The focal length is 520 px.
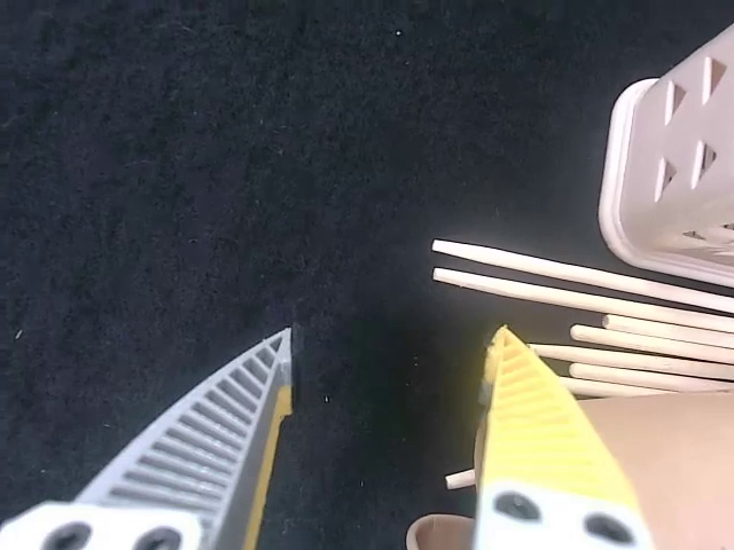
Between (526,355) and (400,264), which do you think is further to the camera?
(400,264)

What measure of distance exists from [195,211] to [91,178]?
0.037 meters

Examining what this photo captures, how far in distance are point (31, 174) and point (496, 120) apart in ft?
0.536

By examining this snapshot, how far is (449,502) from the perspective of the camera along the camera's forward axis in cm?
17.5

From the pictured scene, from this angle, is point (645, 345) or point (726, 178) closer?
point (726, 178)

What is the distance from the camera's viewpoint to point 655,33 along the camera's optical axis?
0.208m

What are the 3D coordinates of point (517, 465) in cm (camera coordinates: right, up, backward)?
(2.7, -3.3, -8.6)

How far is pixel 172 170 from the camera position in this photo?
18.0 centimetres

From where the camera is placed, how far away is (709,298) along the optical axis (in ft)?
0.624

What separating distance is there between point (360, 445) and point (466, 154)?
0.109m

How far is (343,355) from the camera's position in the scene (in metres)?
0.173

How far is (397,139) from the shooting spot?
7.47 inches

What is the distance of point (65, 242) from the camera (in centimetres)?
17.0

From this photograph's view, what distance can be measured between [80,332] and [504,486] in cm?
13.9

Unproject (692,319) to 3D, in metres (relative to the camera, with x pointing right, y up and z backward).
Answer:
(0.122, -0.018, -0.189)

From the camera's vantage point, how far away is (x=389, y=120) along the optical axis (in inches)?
7.53

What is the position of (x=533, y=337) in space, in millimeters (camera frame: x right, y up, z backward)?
(63, -24, -184)

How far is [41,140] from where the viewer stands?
178 mm

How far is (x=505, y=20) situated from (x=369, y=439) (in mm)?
164

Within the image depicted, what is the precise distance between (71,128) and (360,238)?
10.6cm

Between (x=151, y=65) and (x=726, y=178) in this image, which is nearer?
(x=726, y=178)
